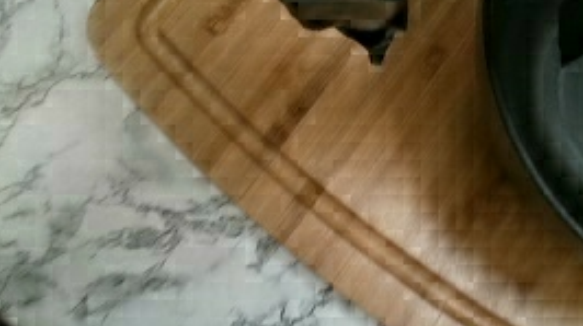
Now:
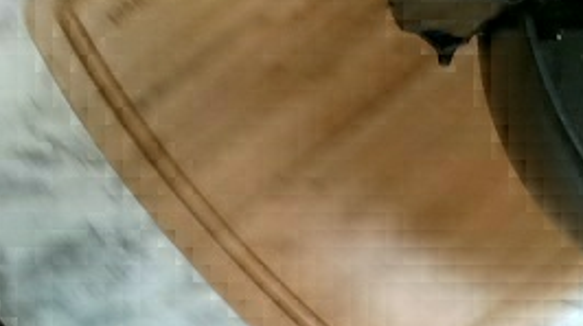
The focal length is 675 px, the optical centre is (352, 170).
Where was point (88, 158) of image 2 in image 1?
[218, 224]
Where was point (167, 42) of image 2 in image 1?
[293, 47]
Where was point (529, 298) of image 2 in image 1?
out of view
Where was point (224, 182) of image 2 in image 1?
[412, 213]
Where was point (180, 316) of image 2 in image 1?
out of view
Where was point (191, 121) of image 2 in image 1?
[349, 142]
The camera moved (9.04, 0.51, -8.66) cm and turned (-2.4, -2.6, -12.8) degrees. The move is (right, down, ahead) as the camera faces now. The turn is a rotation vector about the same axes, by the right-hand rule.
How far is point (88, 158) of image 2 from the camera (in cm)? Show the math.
Match in image 1: (218, 224)
Lens distortion: small
Without the rotation = (218, 224) rotated by (2.4, 2.6, 12.8) degrees = (244, 168)
Disparity in x = 244 - 88 = 156 px
Pixels from centre = 244 - 352 = -108 px
Depth = (focal length * move right - pixels from centre * move ahead) / disparity = (675 * 9.04 - (-108) * (-8.66)) / 156 = (6102 - 935.28) / 156 = 5166.72 / 156 = 33.1 cm
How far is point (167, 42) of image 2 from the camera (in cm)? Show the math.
Match in image 1: (293, 47)
Lens distortion: small
Without the rotation = (293, 47) rotated by (2.4, 2.6, 12.8) degrees = (355, 11)
Disparity in x = 355 - 167 = 188 px
Pixels from centre = 355 - 352 = 3 px
Depth = (focal length * move right - pixels from centre * move ahead) / disparity = (675 * 9.04 - 3 * (-8.66)) / 188 = (6102 - (-25.98)) / 188 = 6127.98 / 188 = 32.6 cm
